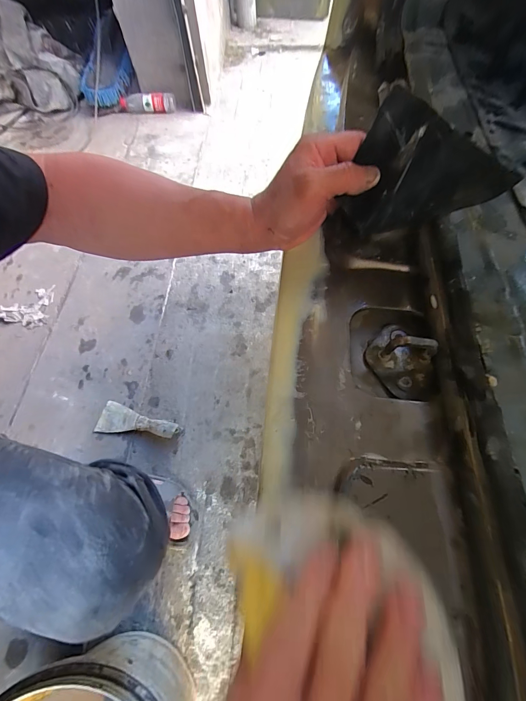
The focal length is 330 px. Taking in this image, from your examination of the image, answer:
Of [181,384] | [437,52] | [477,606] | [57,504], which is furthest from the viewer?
[181,384]

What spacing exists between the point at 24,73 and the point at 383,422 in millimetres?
1740

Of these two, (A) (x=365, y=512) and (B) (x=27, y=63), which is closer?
(A) (x=365, y=512)

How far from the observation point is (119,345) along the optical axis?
2.696 feet

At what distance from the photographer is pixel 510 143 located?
330 mm

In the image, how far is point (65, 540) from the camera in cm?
26.0

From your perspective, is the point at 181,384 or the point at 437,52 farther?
the point at 181,384

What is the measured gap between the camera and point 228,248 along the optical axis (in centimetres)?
32.5

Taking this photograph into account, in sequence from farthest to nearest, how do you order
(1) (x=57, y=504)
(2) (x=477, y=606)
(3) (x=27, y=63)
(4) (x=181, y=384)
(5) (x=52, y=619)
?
1. (3) (x=27, y=63)
2. (4) (x=181, y=384)
3. (1) (x=57, y=504)
4. (5) (x=52, y=619)
5. (2) (x=477, y=606)

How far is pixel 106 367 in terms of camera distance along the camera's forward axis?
789 mm

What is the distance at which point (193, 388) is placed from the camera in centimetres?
77.0

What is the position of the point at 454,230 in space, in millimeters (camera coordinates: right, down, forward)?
(161, -102, 274)

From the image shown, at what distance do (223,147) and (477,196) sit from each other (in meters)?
1.326

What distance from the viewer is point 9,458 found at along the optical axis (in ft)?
1.103

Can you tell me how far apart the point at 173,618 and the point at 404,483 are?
1.905ft

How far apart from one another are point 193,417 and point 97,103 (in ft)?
4.134

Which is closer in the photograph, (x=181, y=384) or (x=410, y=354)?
(x=410, y=354)

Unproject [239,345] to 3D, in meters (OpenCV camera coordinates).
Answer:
(-0.061, -0.012, 0.834)

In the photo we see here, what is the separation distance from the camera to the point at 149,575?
283 millimetres

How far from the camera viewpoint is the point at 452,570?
180 mm

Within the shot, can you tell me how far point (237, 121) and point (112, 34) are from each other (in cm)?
49.1

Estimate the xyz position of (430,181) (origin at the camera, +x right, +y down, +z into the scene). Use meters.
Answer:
(0.128, -0.129, 0.248)

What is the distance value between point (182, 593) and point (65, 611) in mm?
418
